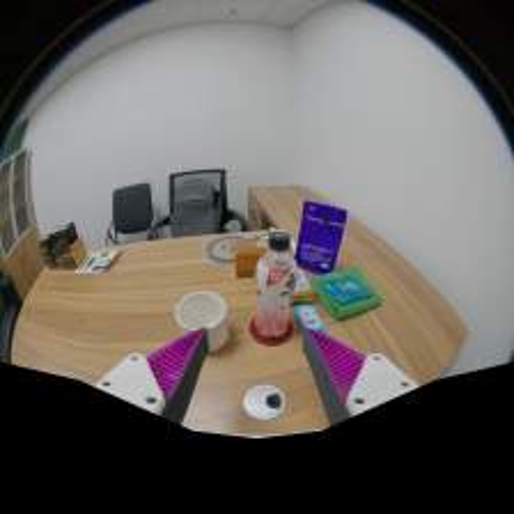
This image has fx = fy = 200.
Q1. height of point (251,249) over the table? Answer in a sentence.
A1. Its height is 76 millimetres.

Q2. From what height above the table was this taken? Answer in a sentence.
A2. It's 340 millimetres up.

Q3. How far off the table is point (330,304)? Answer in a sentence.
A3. Its height is 18 millimetres.

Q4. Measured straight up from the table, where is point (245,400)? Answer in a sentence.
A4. It's 0 millimetres up.

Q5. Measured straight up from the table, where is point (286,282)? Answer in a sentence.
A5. Its height is 151 millimetres.

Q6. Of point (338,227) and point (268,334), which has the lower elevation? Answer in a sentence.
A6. Point (268,334) is lower.

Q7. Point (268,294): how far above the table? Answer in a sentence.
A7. Its height is 128 millimetres.

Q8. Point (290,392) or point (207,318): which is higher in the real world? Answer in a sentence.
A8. It's point (207,318).

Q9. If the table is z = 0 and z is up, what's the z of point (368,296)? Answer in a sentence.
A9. Its height is 31 millimetres.

